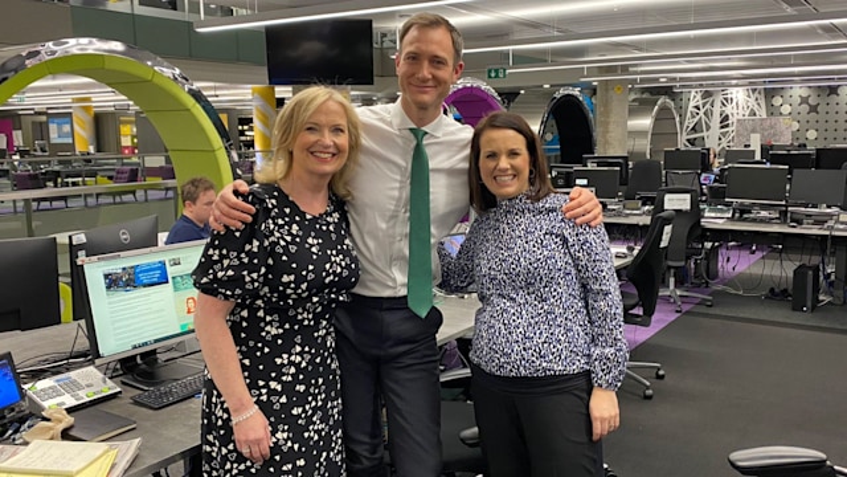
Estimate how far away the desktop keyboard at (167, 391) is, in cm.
239.5
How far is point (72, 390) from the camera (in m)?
2.328
